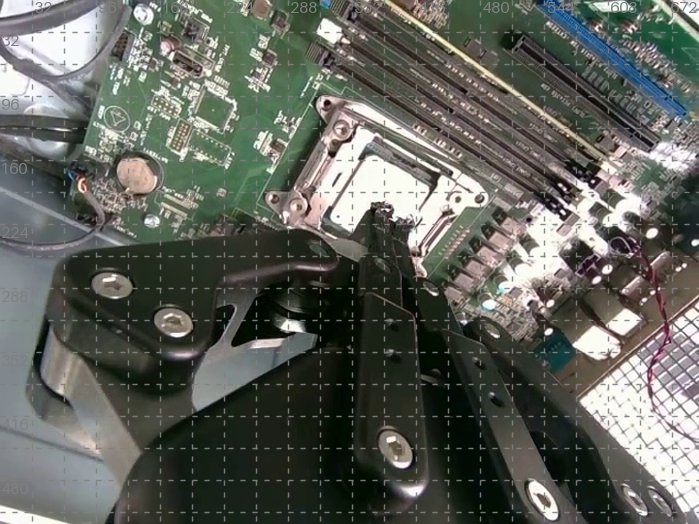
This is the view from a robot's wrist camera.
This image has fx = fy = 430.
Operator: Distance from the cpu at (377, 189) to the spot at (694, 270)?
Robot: Looks like 6.9 inches.
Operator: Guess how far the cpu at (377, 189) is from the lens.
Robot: Maybe 8.7 inches.
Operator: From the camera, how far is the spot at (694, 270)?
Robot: 9.0 inches.
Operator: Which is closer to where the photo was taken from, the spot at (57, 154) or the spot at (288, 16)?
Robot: It looks like the spot at (288, 16) is nearer.
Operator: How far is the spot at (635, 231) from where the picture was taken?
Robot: The camera is 9.4 inches from the spot at (635, 231).
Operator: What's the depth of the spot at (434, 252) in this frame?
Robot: Depth: 9.8 inches.
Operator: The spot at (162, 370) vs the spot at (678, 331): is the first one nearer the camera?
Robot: Yes.
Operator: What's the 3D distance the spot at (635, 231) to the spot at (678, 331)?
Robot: Close to 2.2 inches.
